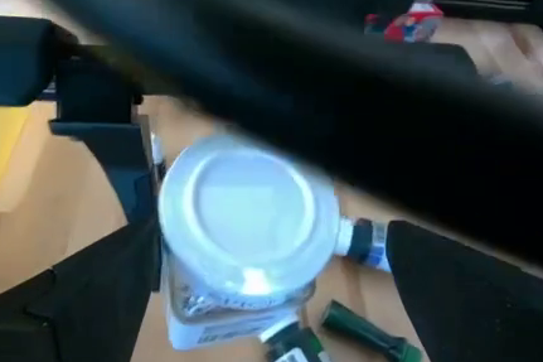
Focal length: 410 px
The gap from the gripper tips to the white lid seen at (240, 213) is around 1.8 centimeters.
